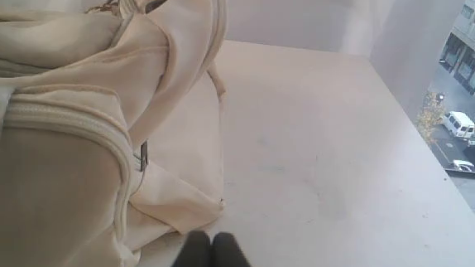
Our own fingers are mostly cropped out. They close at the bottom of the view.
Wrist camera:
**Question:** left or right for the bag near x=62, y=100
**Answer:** Left.

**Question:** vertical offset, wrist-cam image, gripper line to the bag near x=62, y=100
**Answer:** 34 millimetres up.

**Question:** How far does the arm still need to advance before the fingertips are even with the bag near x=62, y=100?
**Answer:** 62 millimetres.

